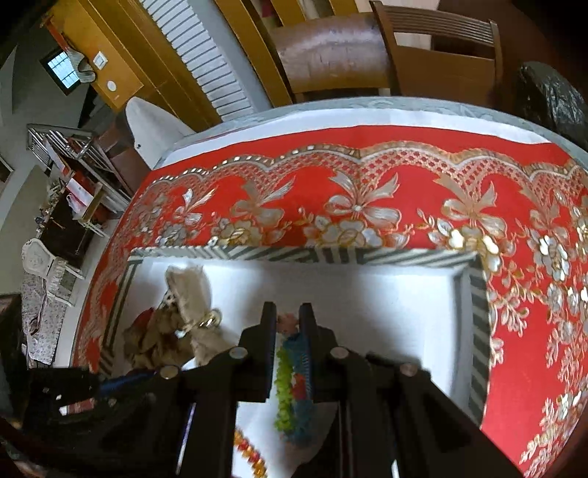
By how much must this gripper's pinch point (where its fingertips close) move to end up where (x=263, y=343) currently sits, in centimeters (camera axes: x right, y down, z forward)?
(-0.9, 0.1, -4.5)

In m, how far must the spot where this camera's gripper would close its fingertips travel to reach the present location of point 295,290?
0.041

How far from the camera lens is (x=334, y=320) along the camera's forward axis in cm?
14.8

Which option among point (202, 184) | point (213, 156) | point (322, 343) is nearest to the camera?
point (322, 343)

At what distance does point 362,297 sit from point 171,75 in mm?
1073

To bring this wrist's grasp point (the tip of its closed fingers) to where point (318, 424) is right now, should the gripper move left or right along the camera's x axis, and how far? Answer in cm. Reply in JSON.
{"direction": "right", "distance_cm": 2.1}

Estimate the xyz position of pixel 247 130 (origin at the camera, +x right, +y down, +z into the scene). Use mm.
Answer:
(-61, -201, 332)

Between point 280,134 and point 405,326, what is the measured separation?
0.280 metres

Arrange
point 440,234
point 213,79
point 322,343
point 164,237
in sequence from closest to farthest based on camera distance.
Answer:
point 322,343, point 440,234, point 164,237, point 213,79

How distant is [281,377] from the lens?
12.3cm

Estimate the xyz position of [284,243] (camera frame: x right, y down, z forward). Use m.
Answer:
(0.000, -0.007, 0.197)

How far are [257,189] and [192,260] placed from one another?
0.105m

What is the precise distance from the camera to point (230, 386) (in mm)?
60

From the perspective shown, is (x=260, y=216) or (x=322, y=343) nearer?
(x=322, y=343)

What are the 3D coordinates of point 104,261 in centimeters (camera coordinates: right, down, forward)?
(-34.0, 1.9, 32.6)

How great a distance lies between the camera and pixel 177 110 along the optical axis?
762 millimetres

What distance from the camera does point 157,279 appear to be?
0.234 metres

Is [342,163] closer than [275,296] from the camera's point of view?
No

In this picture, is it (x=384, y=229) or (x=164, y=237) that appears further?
(x=164, y=237)

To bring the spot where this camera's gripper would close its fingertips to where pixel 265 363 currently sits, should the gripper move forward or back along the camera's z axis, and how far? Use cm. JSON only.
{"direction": "back", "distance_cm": 5.4}

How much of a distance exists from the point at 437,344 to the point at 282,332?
0.104 meters

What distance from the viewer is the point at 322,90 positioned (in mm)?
621

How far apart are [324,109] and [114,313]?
38.8 cm

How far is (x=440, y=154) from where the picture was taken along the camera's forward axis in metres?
0.180

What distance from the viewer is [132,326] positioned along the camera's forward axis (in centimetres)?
16.7

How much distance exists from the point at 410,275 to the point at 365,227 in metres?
0.056

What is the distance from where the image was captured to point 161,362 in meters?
0.157
